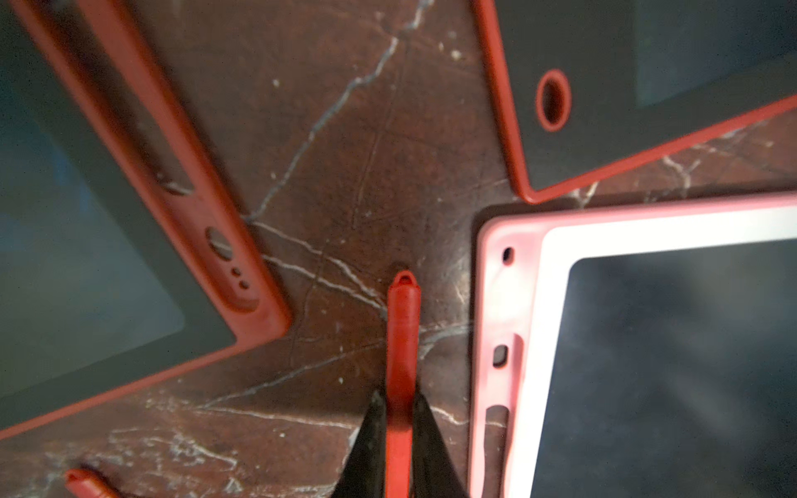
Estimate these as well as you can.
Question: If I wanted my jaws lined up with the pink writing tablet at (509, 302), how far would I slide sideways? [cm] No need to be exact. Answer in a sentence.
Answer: In the left-right direction, the pink writing tablet at (509, 302) is displaced from the claw by 3 cm to the right.

